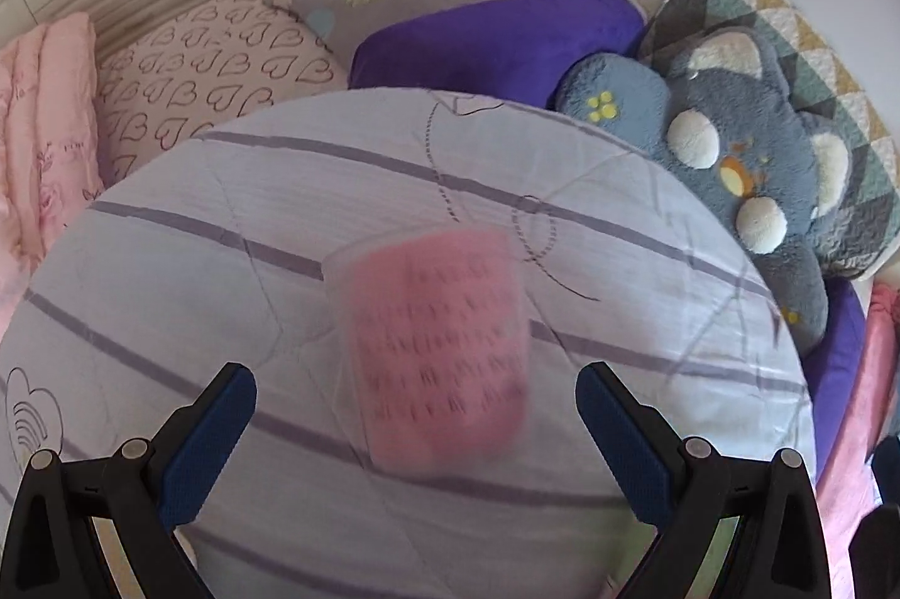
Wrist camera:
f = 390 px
A horizontal line sweeps down the photo from the top edge. Which of the pink translucent cup or the grey plush bear does it touch first? the grey plush bear
If the image were rotated 180 degrees, which side of the pink translucent cup would the grey plush bear be on, right or left? left
If the photo is rotated 180 degrees, on which side of the pink translucent cup does the grey plush bear appear, left or right? left
To crop the pink translucent cup out of the photo while keeping the grey plush bear, which edge should you trim from: top or bottom? bottom
